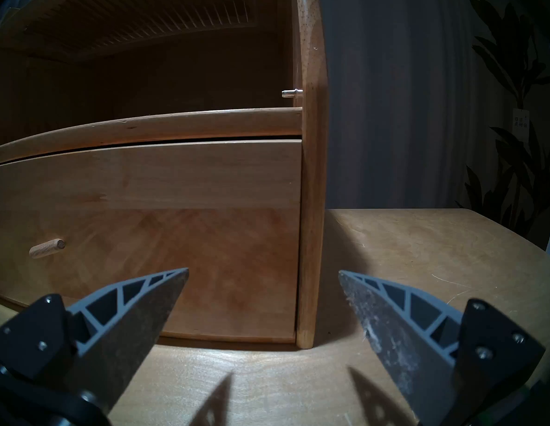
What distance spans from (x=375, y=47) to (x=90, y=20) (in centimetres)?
96.1

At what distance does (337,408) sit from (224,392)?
7.1 centimetres

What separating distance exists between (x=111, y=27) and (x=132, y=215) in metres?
0.311

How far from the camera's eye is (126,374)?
0.204ft

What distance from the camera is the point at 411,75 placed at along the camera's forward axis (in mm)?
822

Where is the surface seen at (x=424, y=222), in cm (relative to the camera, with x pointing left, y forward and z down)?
(-28.7, 41.8, 1.8)

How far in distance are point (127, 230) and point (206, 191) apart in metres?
0.059

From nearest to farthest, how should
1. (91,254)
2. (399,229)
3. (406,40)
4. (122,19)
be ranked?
(91,254) → (122,19) → (399,229) → (406,40)

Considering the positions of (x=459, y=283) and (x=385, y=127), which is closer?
(x=459, y=283)

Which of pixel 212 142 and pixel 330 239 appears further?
pixel 330 239

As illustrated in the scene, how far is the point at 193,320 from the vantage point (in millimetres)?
157

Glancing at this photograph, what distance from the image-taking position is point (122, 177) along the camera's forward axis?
0.396 feet

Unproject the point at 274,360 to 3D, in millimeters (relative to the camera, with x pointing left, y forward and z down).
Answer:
(0, 157, 107)

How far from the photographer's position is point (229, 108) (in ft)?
1.447

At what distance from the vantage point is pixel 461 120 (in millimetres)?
866

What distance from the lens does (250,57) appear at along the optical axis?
410 millimetres

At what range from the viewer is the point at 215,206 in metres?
0.127

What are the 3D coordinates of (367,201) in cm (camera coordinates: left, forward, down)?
(-40.0, 97.3, -5.1)

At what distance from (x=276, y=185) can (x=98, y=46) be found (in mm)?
398

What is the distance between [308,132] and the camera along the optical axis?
0.117 m

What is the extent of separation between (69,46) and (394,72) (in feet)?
3.367

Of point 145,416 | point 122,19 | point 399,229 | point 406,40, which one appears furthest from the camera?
point 406,40
